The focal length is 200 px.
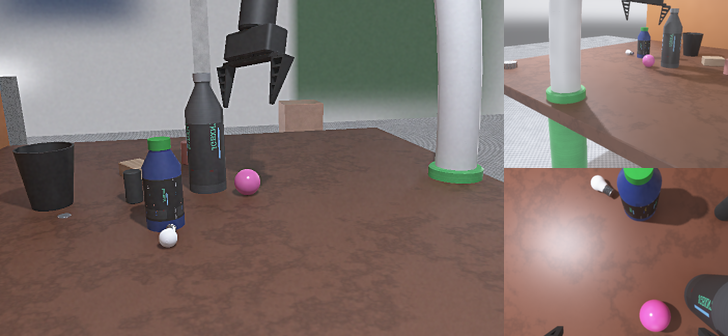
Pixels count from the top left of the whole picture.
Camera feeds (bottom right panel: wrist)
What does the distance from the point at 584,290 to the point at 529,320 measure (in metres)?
0.102

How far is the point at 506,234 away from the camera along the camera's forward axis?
1.114ft

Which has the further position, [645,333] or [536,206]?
[536,206]

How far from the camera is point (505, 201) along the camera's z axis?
0.346 m

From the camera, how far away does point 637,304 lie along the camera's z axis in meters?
0.300

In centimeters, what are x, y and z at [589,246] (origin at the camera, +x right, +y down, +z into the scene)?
(-4.2, -0.8, 31.8)

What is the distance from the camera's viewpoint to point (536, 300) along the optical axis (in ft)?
1.057

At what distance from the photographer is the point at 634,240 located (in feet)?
1.015

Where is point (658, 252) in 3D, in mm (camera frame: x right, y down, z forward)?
(66, 0, 303)

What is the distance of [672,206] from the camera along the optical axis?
1.005ft

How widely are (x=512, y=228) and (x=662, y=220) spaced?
0.250 metres

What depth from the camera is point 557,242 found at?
32.6cm

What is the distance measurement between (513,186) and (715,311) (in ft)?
1.170

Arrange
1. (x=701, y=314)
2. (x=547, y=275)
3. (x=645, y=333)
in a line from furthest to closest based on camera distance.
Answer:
1. (x=547, y=275)
2. (x=645, y=333)
3. (x=701, y=314)

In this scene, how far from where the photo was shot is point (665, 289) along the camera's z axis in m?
0.296

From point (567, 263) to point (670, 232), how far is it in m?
0.170

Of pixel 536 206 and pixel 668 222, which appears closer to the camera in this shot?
pixel 668 222
